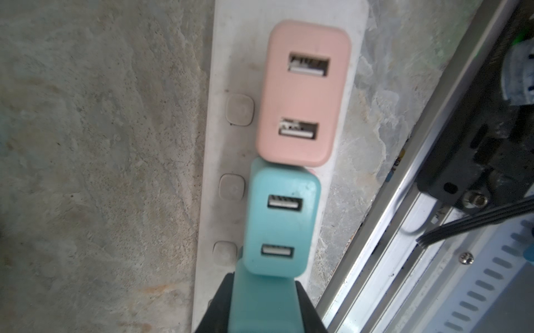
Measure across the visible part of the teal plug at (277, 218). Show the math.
True size ~ 2.5 cm
Opposite edges: (247, 214), (314, 223)
Size in pixels = sqrt((314 - 247)**2 + (223 - 214)**2) = 68 px
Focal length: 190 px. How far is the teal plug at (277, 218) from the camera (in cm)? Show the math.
Depth = focal length * true size / size in pixels = 190 * 2.5 / 68 = 7.0 cm
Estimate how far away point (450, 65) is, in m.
0.127
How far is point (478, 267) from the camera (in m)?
0.154
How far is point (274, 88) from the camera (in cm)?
5.8
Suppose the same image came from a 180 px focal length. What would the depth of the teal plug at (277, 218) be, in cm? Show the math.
Depth = focal length * true size / size in pixels = 180 * 2.5 / 68 = 6.6 cm
